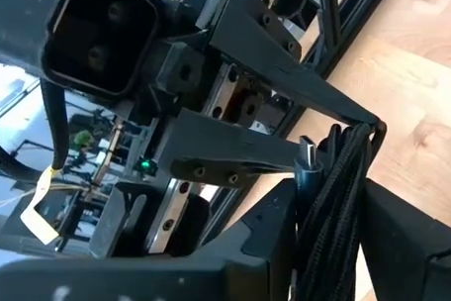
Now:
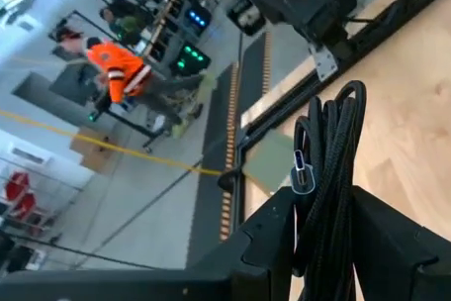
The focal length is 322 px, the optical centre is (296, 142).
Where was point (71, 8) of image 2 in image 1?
[23, 138]
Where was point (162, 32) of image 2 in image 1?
[121, 136]
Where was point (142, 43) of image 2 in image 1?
[102, 153]
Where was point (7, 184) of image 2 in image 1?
out of view
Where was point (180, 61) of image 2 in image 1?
[144, 161]
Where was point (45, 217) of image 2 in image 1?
out of view
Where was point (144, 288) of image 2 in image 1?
on the gripper
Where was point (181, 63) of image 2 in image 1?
[146, 163]
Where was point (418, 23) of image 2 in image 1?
[359, 49]
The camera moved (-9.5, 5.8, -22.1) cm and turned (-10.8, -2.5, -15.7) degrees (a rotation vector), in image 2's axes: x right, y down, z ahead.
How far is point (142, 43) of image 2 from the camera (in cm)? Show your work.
Same point in image 1: (102, 153)
Lens distortion: small
With the camera's turn undone = (102, 153) rotated by (10.8, 2.5, 15.7) degrees = (128, 42)
Disparity in x = 128 − 142 = -14 px
Pixels from centre = 128 − 296 = -168 px
Depth = (focal length × move right − pixels from centre × move ahead) / disparity = (322 × (-9.5) − (-168) × (-22.1)) / (-14) = (-3059 − 3712.8) / (-14) = -6771.8 / (-14) = 483.7 cm
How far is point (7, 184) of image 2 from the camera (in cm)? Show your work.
Same point in image 1: out of view, so can't triangulate
Depth ≈ 466.2 cm
